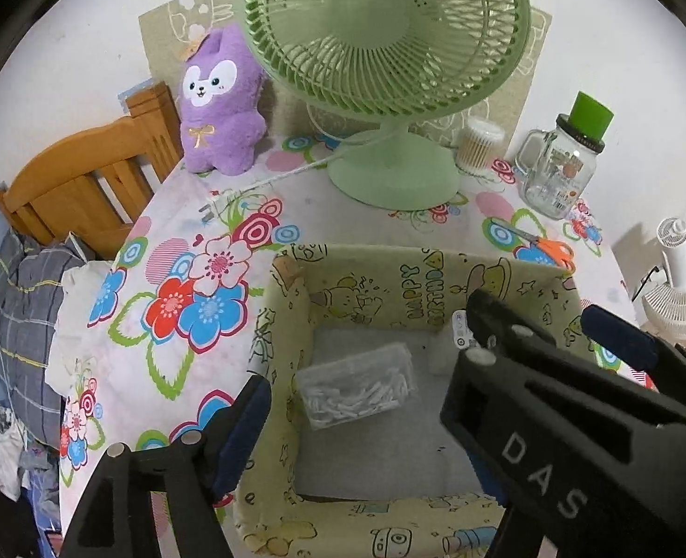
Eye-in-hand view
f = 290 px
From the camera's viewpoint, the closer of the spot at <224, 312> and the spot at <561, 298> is the spot at <561, 298>.
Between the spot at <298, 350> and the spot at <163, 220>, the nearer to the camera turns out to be the spot at <298, 350>.
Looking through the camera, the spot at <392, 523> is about 9.5 cm away.
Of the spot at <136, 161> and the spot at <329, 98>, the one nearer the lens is the spot at <329, 98>.
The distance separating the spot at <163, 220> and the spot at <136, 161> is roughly 28.1 cm.
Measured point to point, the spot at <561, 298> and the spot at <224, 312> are 27.5 cm apart.
